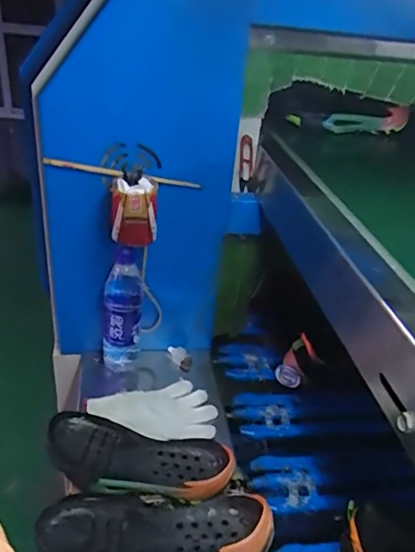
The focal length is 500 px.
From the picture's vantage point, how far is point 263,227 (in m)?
0.821

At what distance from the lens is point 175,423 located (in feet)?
2.520

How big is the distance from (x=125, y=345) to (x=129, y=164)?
0.969ft

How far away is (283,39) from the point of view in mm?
712

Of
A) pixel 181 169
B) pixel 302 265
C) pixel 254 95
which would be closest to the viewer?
pixel 302 265

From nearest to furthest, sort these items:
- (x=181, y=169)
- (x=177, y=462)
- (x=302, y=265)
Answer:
(x=302, y=265)
(x=177, y=462)
(x=181, y=169)

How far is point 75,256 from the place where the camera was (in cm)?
85.5

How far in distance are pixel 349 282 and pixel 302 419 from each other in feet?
1.419

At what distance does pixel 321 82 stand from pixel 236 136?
151mm

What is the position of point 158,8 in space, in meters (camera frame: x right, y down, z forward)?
(-0.070, -0.383, 0.734)

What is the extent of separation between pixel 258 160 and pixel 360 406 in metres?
0.446

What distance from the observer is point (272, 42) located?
71.0cm

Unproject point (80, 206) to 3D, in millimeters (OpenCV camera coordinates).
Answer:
(-199, -108, 794)

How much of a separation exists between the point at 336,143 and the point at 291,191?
0.354 meters

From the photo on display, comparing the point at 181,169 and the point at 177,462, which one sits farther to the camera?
the point at 181,169

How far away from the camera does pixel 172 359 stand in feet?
2.967

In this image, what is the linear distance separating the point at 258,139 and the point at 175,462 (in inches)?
19.68

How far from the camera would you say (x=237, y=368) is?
0.951 meters

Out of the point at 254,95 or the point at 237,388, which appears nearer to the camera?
the point at 254,95

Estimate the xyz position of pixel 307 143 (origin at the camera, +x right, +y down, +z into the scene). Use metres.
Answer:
(0.186, -0.244, 0.936)

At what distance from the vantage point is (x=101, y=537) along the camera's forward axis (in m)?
0.562

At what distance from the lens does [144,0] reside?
73.8 cm

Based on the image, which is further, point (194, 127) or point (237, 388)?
point (237, 388)
